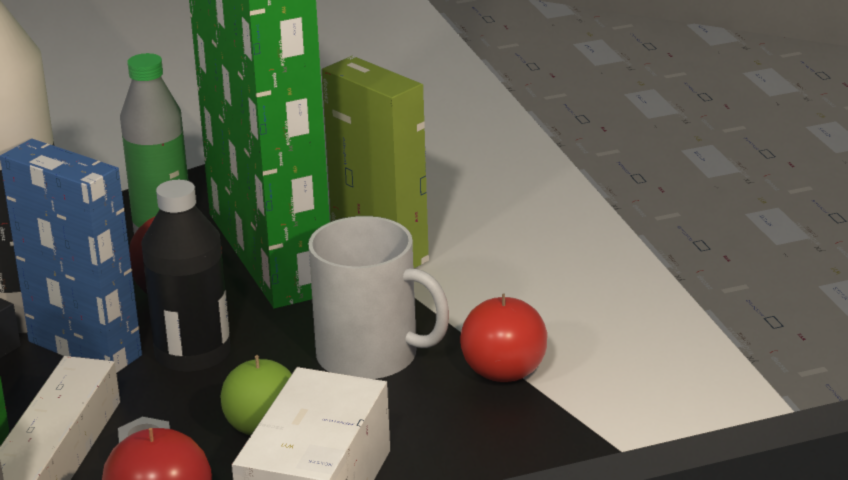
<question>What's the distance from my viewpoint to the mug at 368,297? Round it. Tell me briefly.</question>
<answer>I'd estimate 1.5 meters.</answer>
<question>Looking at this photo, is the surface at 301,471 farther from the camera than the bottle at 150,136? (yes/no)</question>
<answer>no</answer>
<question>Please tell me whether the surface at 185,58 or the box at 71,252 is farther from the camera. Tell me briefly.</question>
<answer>The surface at 185,58 is deeper.</answer>
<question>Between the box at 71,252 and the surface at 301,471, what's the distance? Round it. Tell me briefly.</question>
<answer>Best guess: 0.3 meters.</answer>
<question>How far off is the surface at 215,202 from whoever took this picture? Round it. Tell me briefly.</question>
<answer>The surface at 215,202 sits about 1.7 meters away.</answer>
